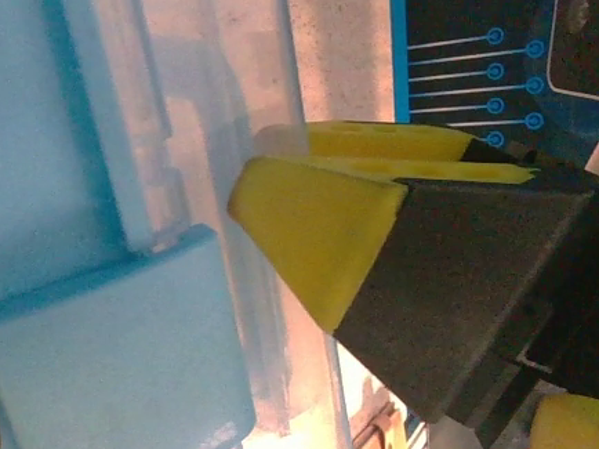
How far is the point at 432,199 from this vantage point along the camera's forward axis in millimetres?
102

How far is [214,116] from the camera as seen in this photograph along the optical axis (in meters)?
0.119

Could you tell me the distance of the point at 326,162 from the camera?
11.5 cm

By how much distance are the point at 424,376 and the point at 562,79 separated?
3.88 inches

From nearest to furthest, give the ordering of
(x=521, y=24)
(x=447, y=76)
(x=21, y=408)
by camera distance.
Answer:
(x=21, y=408) → (x=521, y=24) → (x=447, y=76)

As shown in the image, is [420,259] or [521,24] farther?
[521,24]

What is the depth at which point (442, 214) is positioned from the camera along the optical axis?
10.2 cm

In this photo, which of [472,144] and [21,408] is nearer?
[21,408]

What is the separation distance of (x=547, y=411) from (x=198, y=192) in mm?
78

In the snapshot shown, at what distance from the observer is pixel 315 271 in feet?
0.365

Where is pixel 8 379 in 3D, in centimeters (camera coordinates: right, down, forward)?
(-5.1, 2.7, 9.1)

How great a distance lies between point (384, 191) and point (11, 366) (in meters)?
0.075

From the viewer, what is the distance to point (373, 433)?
1.879 ft

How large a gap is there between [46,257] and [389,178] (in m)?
0.067

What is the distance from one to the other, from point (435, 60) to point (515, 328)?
571 mm

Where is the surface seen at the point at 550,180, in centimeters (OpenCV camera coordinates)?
(5.0, -0.9, 11.1)

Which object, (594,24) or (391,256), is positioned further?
(594,24)

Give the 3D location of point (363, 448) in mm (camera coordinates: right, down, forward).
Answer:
(64, 227, 553)

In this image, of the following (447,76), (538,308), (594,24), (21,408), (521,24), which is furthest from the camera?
(447,76)

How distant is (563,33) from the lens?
0.511 feet

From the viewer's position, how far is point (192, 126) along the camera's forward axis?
115 millimetres

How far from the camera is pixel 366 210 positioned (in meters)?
0.104

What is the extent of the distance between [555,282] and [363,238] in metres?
0.040
